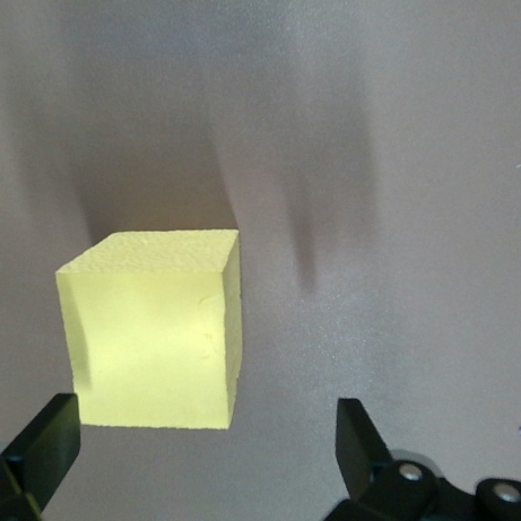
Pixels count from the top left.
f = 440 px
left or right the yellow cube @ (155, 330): left
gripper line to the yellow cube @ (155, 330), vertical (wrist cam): 4 cm up
